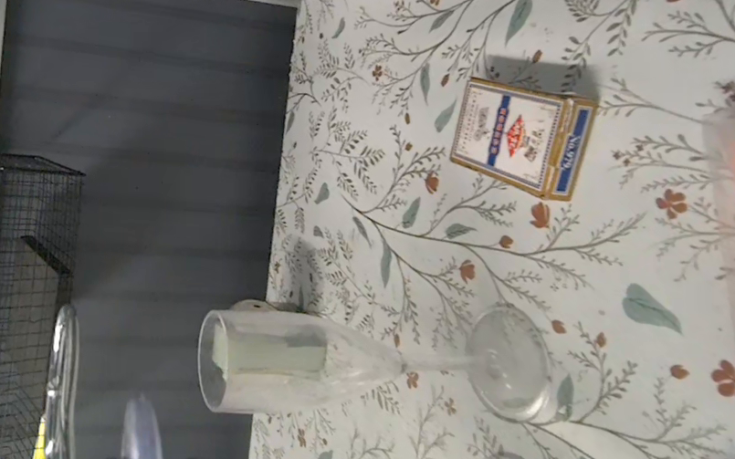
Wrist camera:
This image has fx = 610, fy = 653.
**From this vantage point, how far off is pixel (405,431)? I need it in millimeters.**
568

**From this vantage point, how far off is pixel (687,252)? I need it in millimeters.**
387

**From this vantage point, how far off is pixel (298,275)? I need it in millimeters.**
730

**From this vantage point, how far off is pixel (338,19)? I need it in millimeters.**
673

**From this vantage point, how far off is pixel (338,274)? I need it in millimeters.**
661

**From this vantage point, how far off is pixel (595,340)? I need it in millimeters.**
429

